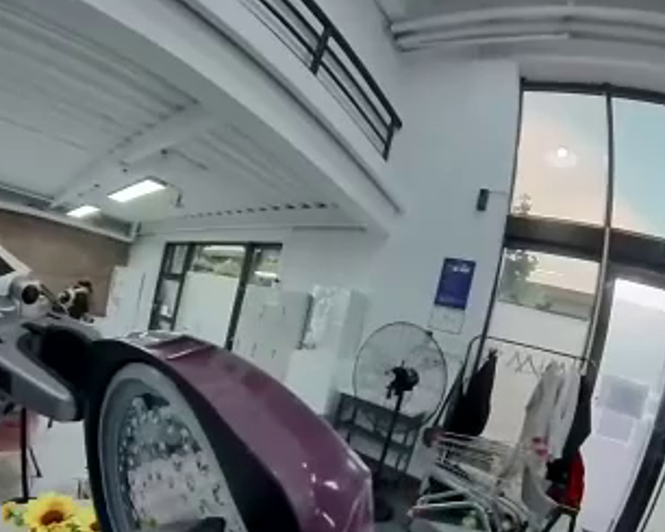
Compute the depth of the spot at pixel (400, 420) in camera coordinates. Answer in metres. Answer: 2.668
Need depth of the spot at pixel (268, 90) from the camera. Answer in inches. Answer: 81.2
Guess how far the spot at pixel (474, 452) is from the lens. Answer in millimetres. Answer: 2244
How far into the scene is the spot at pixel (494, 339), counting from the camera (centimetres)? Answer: 267.0
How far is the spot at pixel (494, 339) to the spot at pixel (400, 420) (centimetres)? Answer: 109.4
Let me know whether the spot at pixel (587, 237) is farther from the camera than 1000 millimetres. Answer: yes
